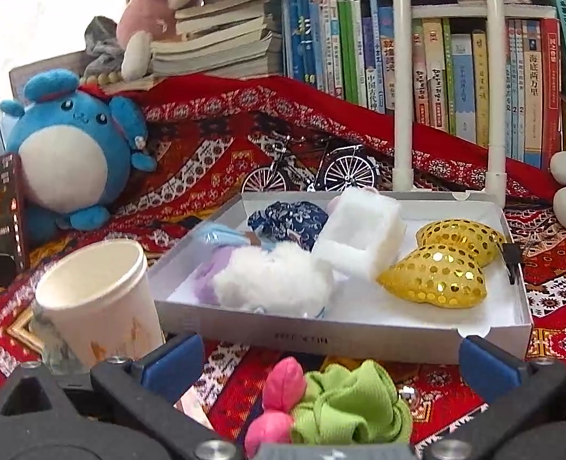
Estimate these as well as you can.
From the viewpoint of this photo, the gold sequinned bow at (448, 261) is 27.8 cm away.
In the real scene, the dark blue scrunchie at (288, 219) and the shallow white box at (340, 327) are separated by 19.1 cm, point to point.
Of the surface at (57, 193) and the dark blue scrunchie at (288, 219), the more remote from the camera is the surface at (57, 193).
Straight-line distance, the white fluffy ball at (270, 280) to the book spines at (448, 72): 36.5 cm.
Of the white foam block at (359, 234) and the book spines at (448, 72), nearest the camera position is the white foam block.
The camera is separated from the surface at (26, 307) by 38.6 cm.
